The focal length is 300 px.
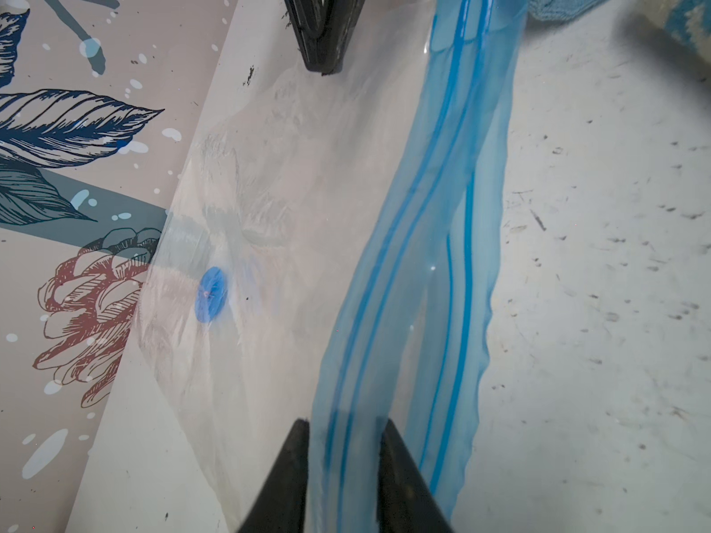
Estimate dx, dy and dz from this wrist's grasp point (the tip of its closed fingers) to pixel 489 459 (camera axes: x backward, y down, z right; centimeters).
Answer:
(-3.6, 2.8, 6.1)

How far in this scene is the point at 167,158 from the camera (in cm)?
47.2

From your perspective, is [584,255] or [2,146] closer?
[584,255]

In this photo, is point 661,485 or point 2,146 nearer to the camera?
point 661,485

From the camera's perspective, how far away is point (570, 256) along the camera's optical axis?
0.131 m

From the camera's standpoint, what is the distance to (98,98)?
0.403 m

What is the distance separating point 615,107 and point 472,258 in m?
0.083

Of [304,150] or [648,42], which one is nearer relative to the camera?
[648,42]

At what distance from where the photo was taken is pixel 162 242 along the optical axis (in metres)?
0.435

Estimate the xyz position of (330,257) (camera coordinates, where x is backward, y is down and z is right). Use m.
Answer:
(-0.216, -0.006, -0.019)

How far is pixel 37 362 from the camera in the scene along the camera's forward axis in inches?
15.47

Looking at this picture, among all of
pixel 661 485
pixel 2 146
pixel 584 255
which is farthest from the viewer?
pixel 2 146

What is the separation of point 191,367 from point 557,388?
0.310 meters

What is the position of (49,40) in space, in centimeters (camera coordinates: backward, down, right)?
(-36.0, -27.4, -39.7)

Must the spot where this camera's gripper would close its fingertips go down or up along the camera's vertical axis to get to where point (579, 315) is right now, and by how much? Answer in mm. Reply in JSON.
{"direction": "up", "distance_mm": 31}

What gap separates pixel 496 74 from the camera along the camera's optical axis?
0.167 metres

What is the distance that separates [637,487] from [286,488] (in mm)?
117

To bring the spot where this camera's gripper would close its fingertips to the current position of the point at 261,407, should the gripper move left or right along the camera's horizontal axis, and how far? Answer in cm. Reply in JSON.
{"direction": "left", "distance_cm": 6.6}

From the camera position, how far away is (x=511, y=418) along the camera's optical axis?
0.130 meters

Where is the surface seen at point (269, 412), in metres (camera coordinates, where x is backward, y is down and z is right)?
(-0.217, 0.100, -0.064)

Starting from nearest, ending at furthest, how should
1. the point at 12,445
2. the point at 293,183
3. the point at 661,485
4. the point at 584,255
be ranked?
the point at 661,485 → the point at 584,255 → the point at 293,183 → the point at 12,445

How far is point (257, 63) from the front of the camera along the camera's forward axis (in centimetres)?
37.7

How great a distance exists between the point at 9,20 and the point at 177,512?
21.80 inches

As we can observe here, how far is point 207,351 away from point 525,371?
272 mm

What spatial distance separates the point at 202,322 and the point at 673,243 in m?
0.342

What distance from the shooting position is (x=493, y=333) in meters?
0.142

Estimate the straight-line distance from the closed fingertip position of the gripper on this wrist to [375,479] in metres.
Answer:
0.084
